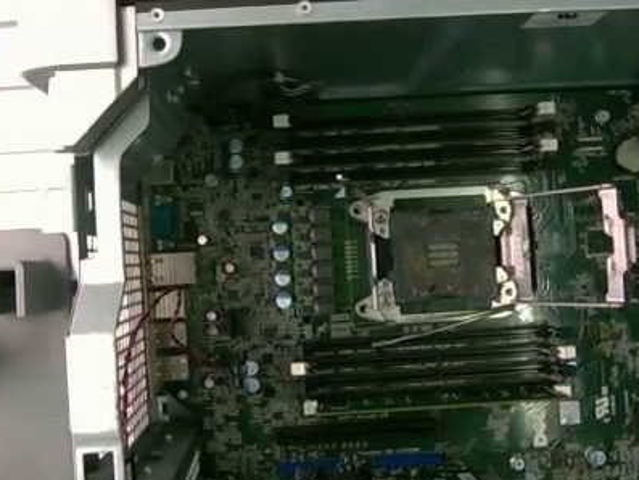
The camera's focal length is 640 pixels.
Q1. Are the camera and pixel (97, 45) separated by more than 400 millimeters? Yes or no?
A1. No.

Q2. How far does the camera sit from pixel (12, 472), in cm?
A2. Approximately 36.0 centimeters.

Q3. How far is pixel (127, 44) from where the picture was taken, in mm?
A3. Approximately 212 millimeters.

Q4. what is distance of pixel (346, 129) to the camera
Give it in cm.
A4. Approximately 36.3 centimeters.

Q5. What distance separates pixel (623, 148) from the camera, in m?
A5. Approximately 0.370 meters.

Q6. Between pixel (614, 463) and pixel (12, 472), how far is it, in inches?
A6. Approximately 13.7 inches.

